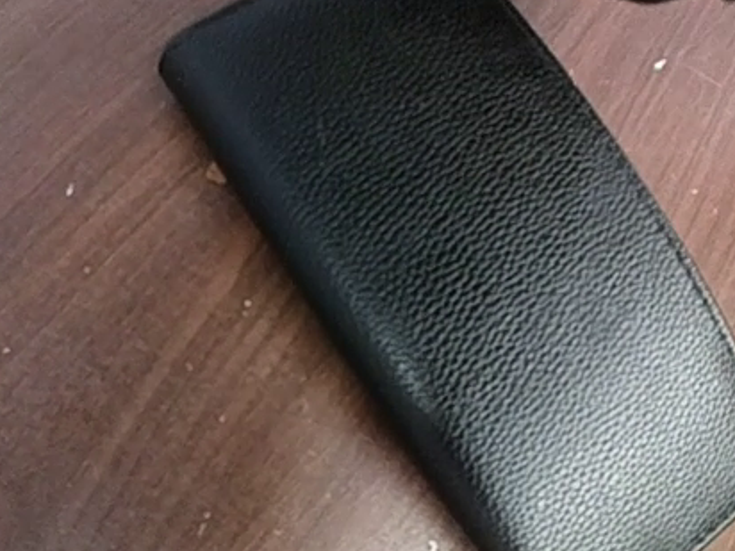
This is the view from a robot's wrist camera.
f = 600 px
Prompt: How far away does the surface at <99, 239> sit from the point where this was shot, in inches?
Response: About 6.9in

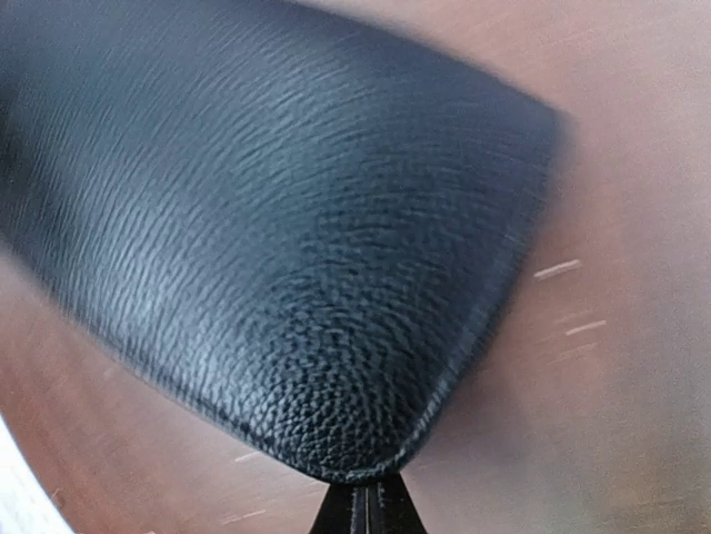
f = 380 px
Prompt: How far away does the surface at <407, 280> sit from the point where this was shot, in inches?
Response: About 3.8in

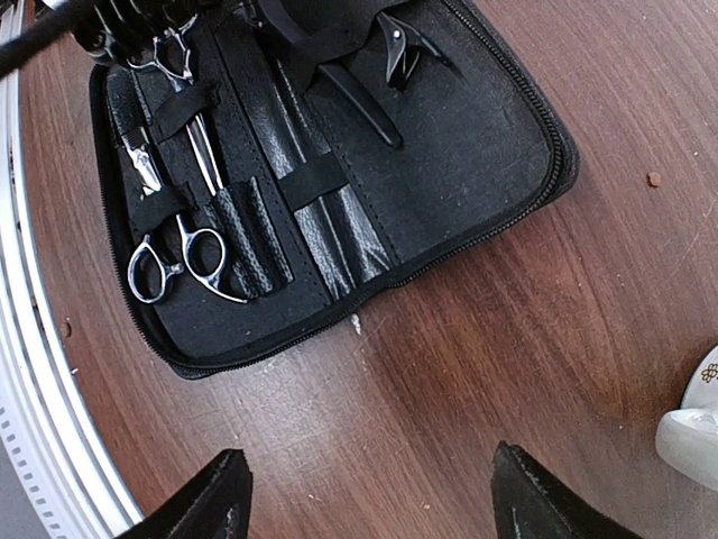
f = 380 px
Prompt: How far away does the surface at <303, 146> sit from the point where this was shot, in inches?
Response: About 6.7in

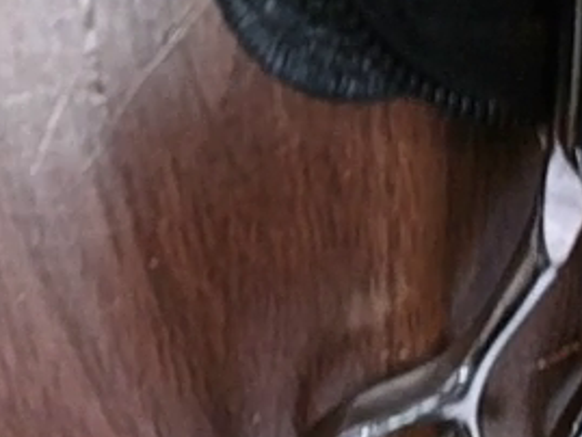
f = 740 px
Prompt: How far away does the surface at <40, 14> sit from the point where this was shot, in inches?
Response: About 2.8in

